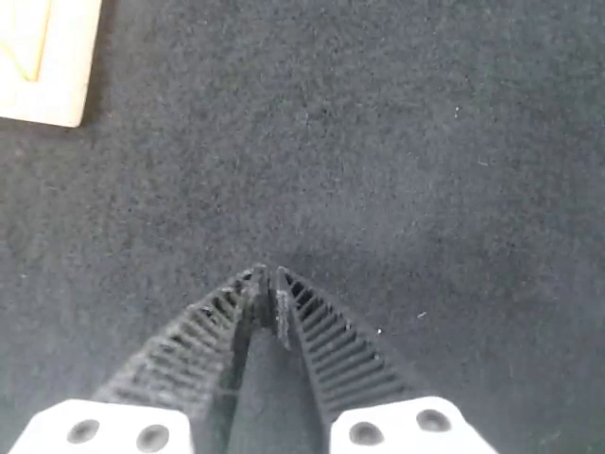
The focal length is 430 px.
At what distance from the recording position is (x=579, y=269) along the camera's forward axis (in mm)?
145

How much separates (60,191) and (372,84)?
0.11 m

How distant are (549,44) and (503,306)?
91 millimetres

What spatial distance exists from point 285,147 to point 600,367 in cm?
12.9

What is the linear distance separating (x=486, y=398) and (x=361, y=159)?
3.51 inches

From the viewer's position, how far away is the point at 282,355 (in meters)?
0.14

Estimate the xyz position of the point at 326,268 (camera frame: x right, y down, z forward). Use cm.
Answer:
(1.0, 1.6, 14.3)

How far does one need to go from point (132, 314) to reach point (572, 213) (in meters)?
0.15

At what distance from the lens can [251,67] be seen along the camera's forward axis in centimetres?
14.4

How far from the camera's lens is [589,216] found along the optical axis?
0.479 feet

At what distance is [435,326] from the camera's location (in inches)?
5.61

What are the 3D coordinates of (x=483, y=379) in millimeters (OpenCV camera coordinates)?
(61, 52, 142)

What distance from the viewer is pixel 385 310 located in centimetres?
14.2

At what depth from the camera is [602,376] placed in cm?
14.3

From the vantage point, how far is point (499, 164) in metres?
0.15

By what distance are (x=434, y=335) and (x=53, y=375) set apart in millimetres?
124

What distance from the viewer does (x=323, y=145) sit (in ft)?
0.47

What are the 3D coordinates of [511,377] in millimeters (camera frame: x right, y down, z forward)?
(71, 52, 143)
